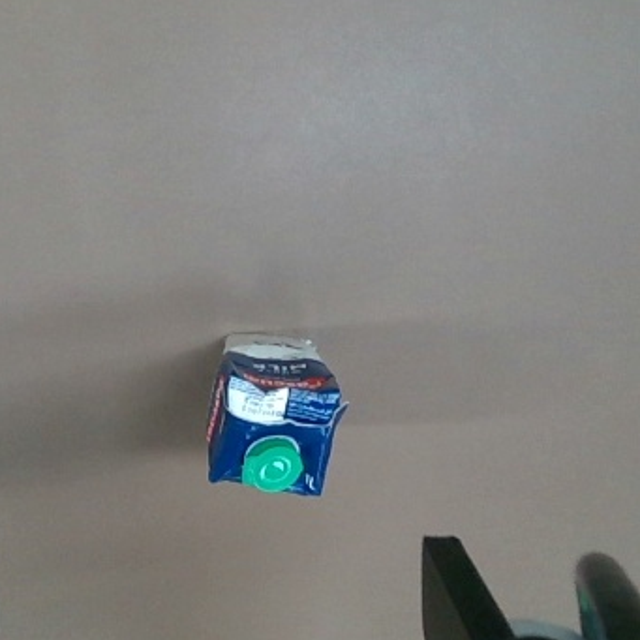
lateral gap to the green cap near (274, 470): right by 2.4 centimeters
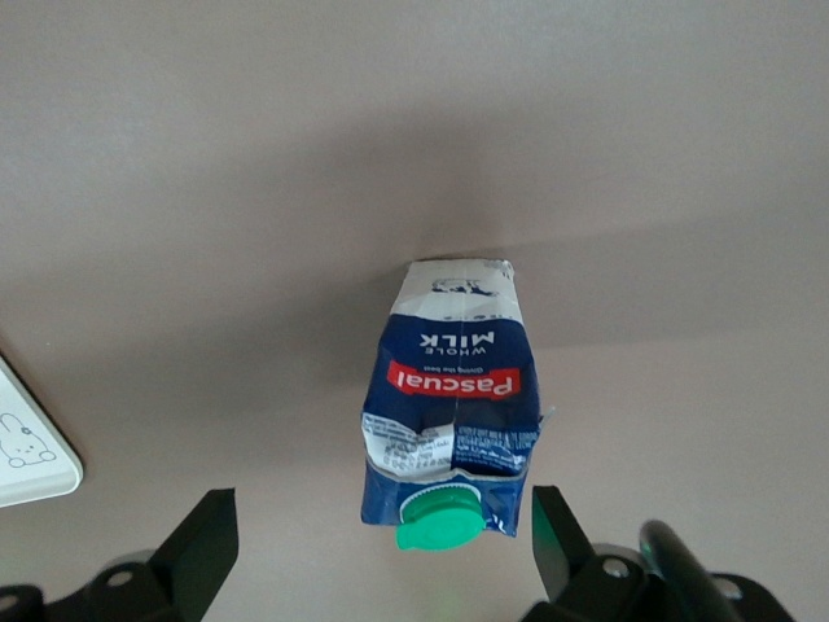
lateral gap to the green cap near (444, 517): right by 2.1 centimeters
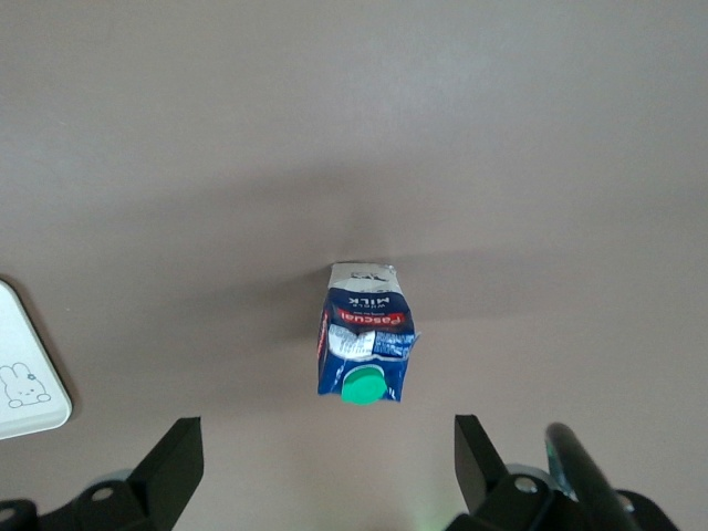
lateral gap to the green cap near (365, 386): right by 1.9 centimeters
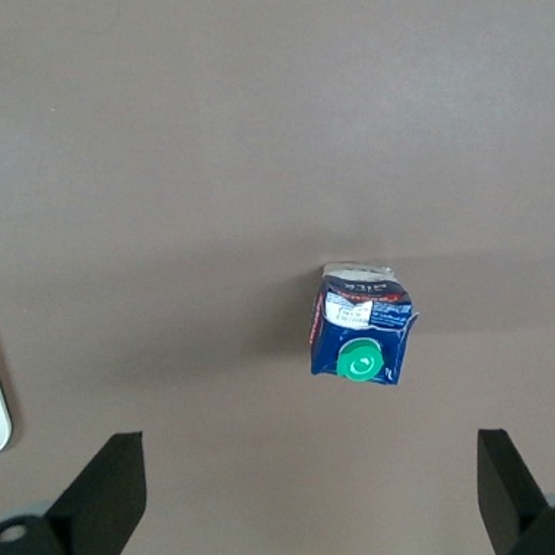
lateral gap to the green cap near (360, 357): right by 2.2 centimeters
